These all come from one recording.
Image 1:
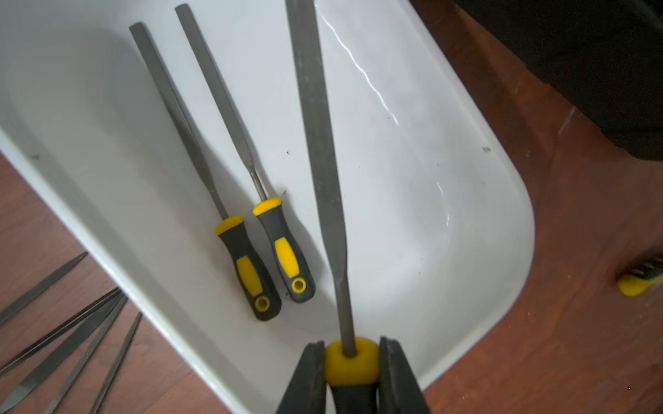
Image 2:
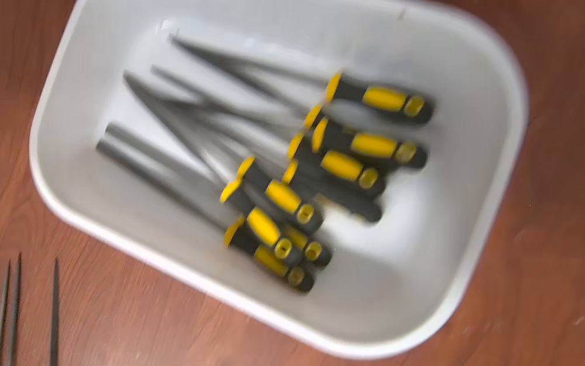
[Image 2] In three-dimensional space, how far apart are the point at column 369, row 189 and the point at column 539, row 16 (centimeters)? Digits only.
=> 14.5
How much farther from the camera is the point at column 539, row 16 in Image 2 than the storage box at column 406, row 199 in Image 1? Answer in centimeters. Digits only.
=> 8.9
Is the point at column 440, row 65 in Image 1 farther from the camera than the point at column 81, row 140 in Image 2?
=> No
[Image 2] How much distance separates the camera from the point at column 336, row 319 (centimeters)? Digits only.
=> 22.4
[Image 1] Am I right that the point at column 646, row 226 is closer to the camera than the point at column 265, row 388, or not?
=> No
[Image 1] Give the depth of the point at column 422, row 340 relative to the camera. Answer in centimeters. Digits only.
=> 16.9
